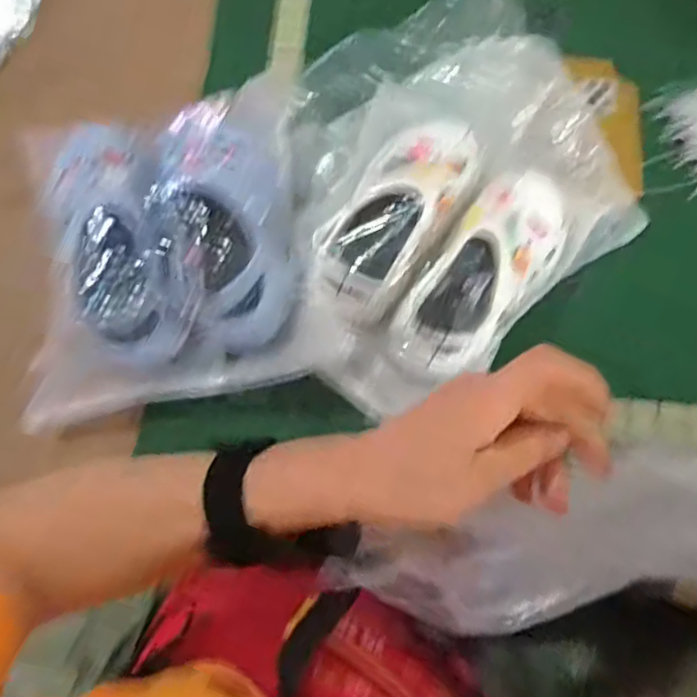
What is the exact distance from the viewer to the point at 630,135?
75.1 centimetres

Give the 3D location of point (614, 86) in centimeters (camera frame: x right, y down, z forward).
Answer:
(34.0, -33.5, 76.8)

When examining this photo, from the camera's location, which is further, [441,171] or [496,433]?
[441,171]

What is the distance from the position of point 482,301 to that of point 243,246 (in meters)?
0.232

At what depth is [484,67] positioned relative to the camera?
689mm

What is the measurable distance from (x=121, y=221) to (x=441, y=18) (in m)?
0.416

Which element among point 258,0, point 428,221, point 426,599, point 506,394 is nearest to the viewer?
point 506,394

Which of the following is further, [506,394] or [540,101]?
[540,101]

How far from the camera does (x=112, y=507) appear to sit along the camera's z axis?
1.112 feet

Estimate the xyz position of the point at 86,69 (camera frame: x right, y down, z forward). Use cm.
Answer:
(-34.3, -37.0, 83.0)

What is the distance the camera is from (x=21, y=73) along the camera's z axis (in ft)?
2.583

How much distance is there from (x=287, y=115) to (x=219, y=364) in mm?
287

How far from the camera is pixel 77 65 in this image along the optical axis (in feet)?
2.709

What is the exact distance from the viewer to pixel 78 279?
0.634 m

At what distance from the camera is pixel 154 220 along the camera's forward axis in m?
0.626

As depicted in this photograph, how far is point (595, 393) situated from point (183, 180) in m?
0.466

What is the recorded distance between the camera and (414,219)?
62.1 cm

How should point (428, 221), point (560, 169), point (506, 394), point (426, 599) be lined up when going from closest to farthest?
point (506, 394) < point (426, 599) < point (428, 221) < point (560, 169)

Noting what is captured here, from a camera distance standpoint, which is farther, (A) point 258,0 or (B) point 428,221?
(A) point 258,0

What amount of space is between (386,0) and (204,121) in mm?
425

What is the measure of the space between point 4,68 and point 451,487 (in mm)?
780

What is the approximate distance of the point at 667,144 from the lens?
2.487ft

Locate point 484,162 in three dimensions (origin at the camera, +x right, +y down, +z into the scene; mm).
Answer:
(151, -208, 689)
